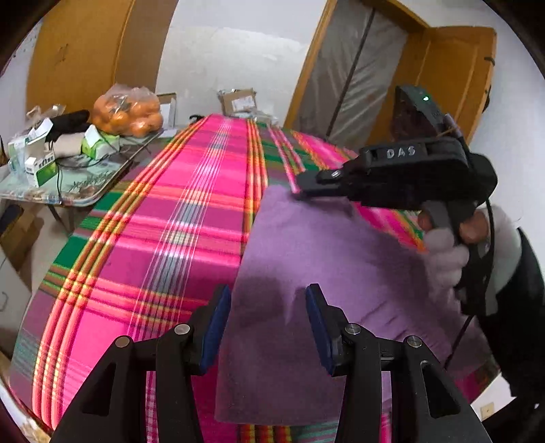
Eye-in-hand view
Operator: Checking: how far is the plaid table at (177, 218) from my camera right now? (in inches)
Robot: 7.4 in or so.
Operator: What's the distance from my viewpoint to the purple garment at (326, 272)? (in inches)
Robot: The depth is 6.5 in.
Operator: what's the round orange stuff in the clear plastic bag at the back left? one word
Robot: Oranges
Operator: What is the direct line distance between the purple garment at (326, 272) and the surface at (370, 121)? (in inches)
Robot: I get 77.2 in.
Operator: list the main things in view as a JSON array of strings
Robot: ["purple cloth", "pink striped plaid cover", "black robot gripper", "bag of orange fruit", "cluttered side table", "cardboard box", "wooden furniture"]
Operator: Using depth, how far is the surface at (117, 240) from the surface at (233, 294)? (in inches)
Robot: About 4.5 in apart.
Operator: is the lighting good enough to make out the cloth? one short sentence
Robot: Yes, the scene is bright and the cloth and its folds show clearly.
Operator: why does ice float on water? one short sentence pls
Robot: Water expands as it freezes, so ice is less dense than liquid water.
